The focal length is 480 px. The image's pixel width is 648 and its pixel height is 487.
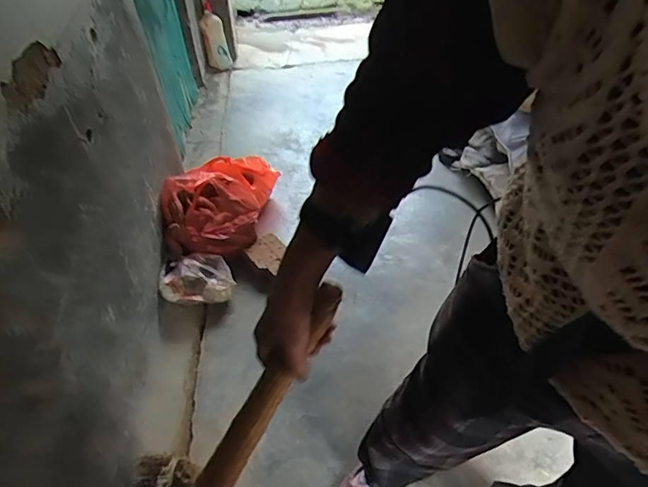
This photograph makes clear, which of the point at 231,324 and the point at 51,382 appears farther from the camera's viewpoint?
the point at 231,324

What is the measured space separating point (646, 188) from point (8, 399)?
27.65 inches

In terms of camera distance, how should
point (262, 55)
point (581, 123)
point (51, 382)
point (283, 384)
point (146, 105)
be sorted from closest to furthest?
point (581, 123) < point (283, 384) < point (51, 382) < point (146, 105) < point (262, 55)

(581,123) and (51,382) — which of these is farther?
(51,382)

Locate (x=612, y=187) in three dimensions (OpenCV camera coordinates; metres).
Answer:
(0.118, -0.023, 0.199)

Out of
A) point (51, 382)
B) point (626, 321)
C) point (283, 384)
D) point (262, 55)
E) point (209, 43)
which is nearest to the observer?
point (626, 321)

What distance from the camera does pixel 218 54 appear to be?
84.58 inches

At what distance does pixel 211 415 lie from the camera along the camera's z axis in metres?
1.13

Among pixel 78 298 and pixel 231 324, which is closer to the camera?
pixel 78 298

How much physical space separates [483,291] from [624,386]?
219 millimetres

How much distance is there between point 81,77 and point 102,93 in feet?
0.24

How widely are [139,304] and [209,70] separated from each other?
1367 mm

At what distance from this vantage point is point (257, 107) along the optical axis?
6.666 feet

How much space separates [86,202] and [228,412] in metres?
0.57

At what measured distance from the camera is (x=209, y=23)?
6.830 ft

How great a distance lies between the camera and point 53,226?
74.3 cm

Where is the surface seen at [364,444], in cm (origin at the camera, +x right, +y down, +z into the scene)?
(7.9, 39.0, 93.8)

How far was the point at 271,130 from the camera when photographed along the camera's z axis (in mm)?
1903

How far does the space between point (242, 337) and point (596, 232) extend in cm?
114.3

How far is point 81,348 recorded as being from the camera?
2.690 ft

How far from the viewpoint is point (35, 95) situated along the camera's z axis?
0.72 m

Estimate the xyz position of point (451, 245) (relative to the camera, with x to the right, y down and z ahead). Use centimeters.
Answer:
(39.5, 0.5, 149.5)

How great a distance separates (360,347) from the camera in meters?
1.28
